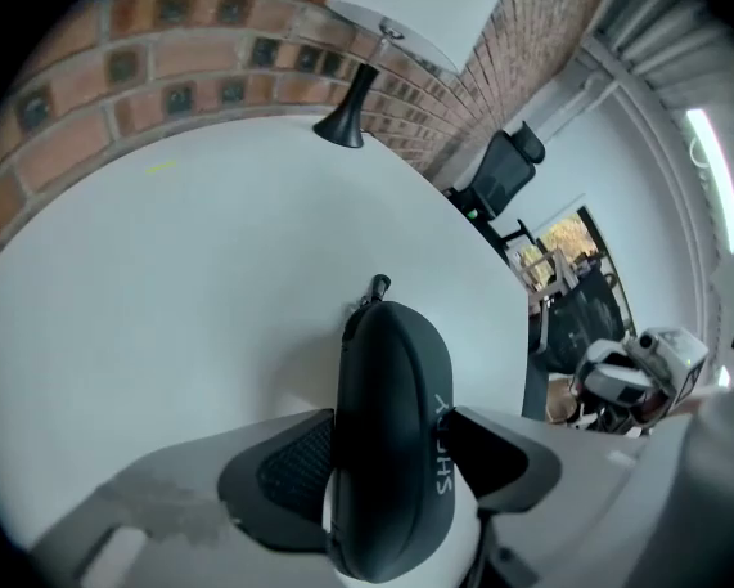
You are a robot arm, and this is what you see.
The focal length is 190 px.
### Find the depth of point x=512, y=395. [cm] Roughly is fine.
around 19 centimeters

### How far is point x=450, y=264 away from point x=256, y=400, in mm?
around 264 millimeters

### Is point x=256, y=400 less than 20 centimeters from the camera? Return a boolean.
true

